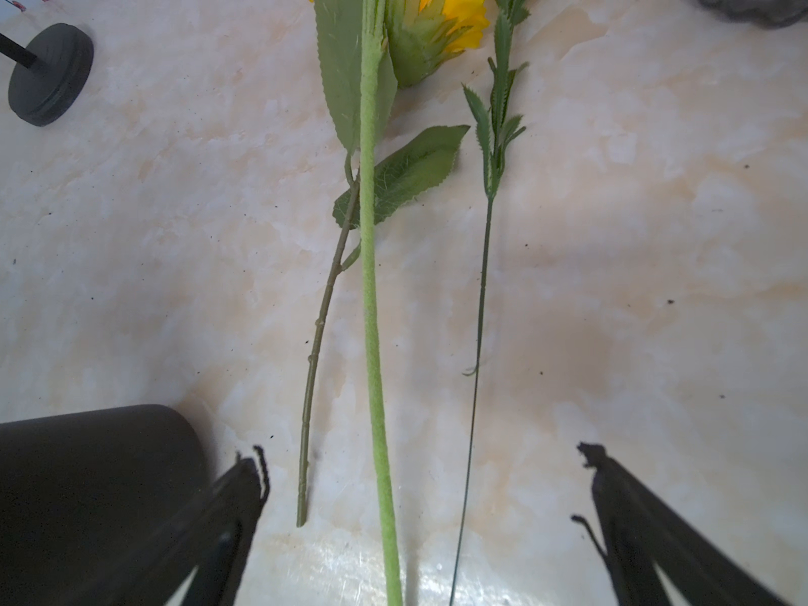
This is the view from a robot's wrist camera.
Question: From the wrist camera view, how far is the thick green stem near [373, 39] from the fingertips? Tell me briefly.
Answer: The thick green stem near [373, 39] lies roughly 0.182 metres from the fingertips.

